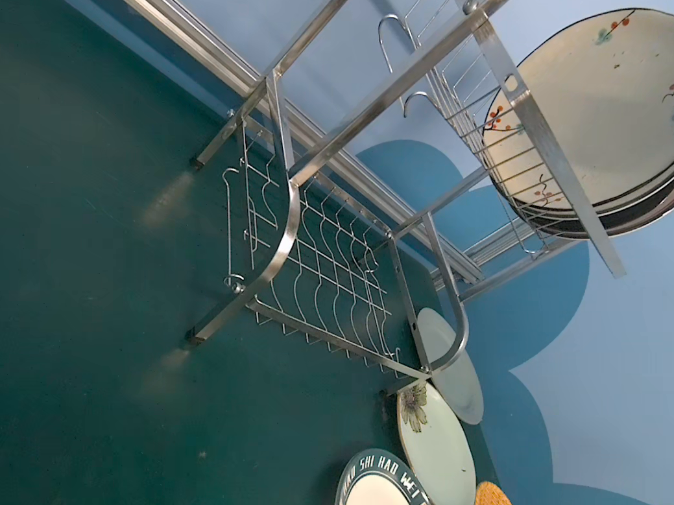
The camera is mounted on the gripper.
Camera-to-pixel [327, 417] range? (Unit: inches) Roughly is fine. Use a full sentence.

The image puts pixel [327, 417] at a depth of 19 in.

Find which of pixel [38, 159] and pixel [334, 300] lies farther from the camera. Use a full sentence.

In this photo, of pixel [38, 159] and pixel [334, 300], the more distant one is pixel [334, 300].

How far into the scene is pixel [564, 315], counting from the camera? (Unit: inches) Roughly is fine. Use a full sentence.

The estimated depth of pixel [564, 315] from the camera is 33 in.

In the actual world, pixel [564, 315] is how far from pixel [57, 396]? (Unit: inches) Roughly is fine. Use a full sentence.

Between pixel [564, 315] and pixel [57, 396], the distance is 33 in.

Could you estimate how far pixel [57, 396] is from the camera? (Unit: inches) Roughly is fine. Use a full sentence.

The camera's distance to pixel [57, 396] comes out to 11 in.

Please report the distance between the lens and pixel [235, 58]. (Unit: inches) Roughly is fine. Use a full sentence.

The camera's distance to pixel [235, 58] comes out to 21 in.

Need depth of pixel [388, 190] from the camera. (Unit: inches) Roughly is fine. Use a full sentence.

Pixel [388, 190] appears at a camera distance of 29 in.

